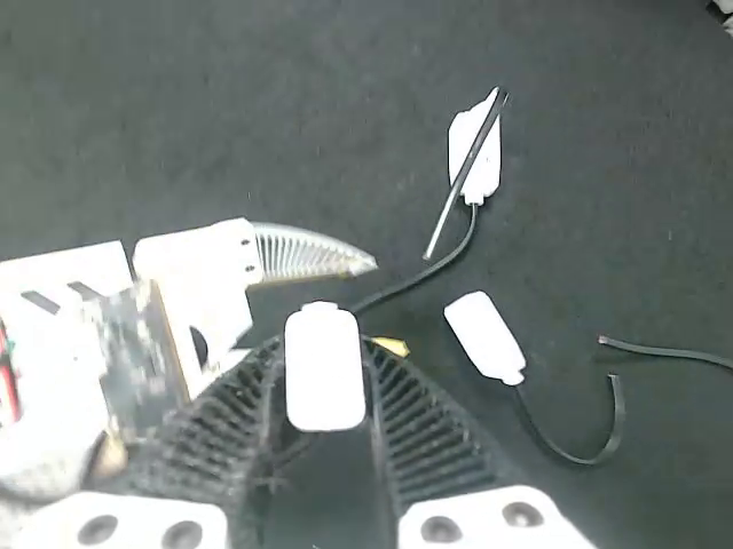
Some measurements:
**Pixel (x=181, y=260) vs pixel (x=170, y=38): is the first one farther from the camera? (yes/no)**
No.

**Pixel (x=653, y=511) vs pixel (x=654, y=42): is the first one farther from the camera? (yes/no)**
No.

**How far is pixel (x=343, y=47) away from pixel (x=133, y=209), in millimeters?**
Looks like 178 mm.

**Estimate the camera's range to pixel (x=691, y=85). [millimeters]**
That's 364 mm.

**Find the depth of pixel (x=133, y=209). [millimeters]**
It's 333 mm away.

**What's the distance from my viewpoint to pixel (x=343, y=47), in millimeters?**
360 mm from the camera.

